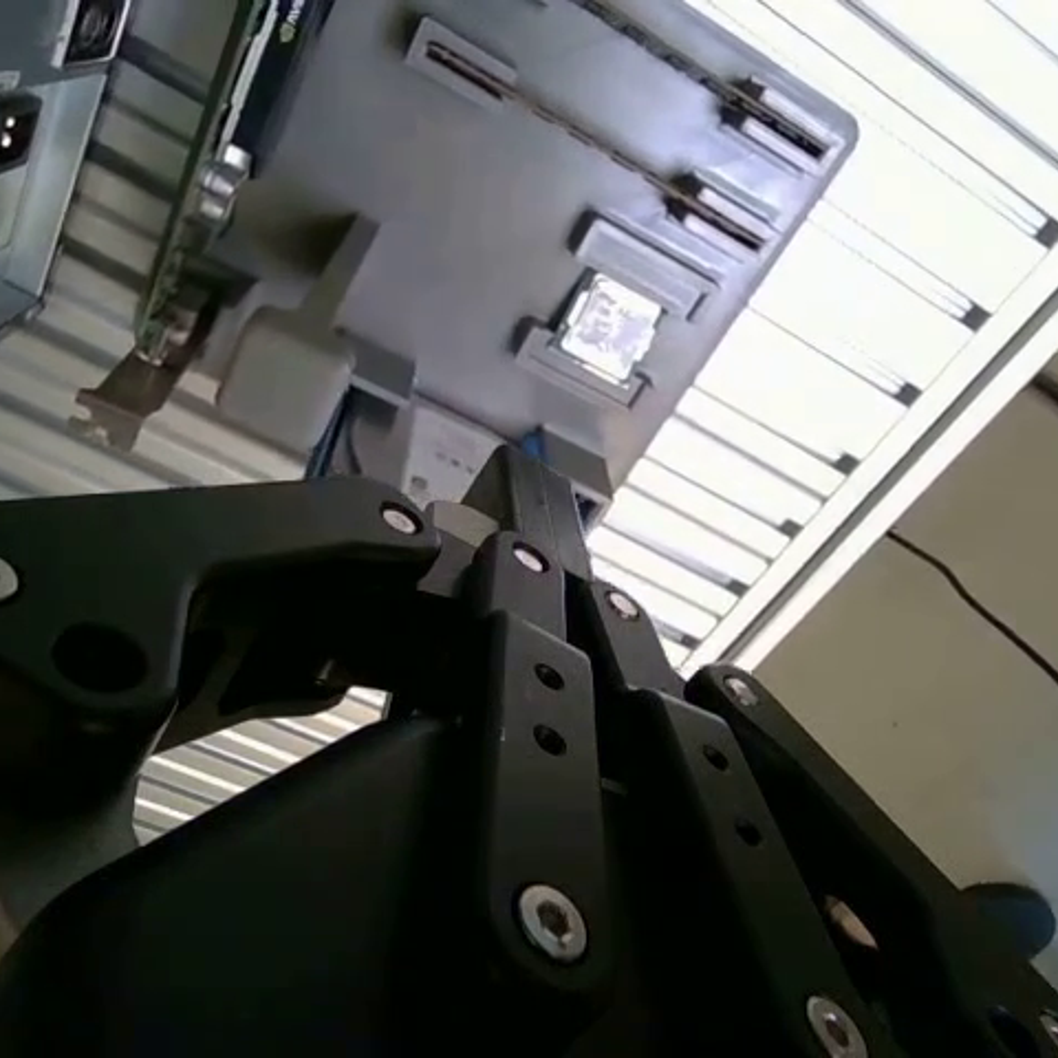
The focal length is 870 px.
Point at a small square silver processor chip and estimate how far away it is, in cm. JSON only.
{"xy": [611, 320], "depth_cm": 34.6}
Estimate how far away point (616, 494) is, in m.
0.40
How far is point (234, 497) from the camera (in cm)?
9.8
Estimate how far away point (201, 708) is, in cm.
9.2
